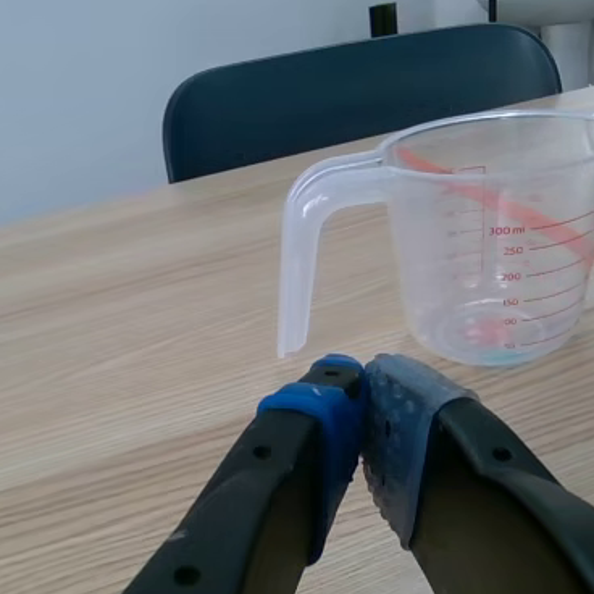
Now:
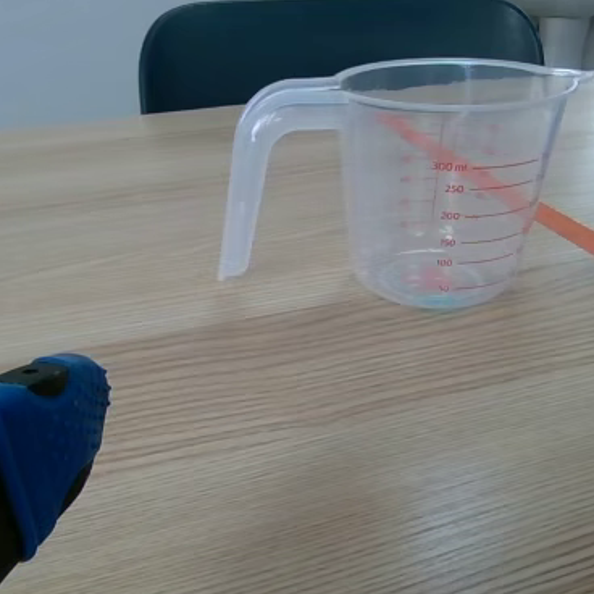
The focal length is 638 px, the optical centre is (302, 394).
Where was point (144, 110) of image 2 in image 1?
[172, 179]
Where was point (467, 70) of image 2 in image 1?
[507, 122]
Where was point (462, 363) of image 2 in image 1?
[539, 423]
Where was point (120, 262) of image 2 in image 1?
[175, 345]
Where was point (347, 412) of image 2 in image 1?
hidden
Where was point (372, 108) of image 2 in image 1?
[422, 183]
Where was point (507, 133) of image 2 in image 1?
[562, 191]
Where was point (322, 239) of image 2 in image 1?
[371, 299]
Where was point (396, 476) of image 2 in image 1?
hidden
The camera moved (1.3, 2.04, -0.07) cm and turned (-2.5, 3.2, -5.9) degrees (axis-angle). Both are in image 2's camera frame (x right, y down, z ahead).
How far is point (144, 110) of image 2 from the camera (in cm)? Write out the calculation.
Match in image 1: (172, 179)
Lens distortion: small
Corrected for the turn = (172, 179) rotated by (2.5, -3.2, 5.9) degrees = (157, 130)
Disparity in y = 130 - 110 = 20 px
Pixels from centre = 130 - 394 = -264 px
Depth = (focal length × move down - pixels from centre × move ahead) / disparity = (638 × 2.04 - (-264) × (-0.07)) / 20 = (1301.52 - 18.48) / 20 = 1283.04 / 20 = 64.2 cm
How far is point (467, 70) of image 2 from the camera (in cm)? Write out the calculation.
Match in image 1: (507, 122)
Lens distortion: small
Corrected for the turn = (507, 122) rotated by (2.5, -3.2, 5.9) degrees = (500, 115)
Disparity in y = 115 - 70 = 45 px
Pixels from centre = 115 - 394 = -279 px
Depth = (focal length × move down - pixels from centre × move ahead) / disparity = (638 × 2.04 - (-279) × (-0.07)) / 45 = (1301.52 - 19.53) / 45 = 1281.99 / 45 = 28.5 cm
